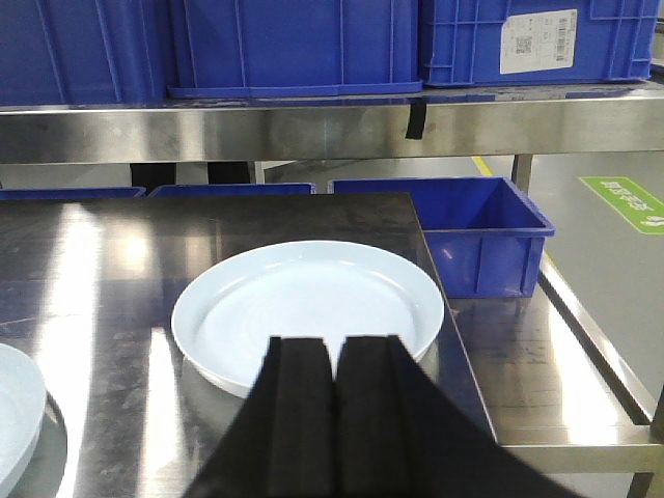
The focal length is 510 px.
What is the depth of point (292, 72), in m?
0.687
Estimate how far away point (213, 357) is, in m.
0.342
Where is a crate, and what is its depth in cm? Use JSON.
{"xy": [492, 256], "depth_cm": 102.3}
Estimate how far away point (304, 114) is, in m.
0.549
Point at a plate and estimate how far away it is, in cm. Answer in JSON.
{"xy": [333, 291], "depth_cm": 40.4}
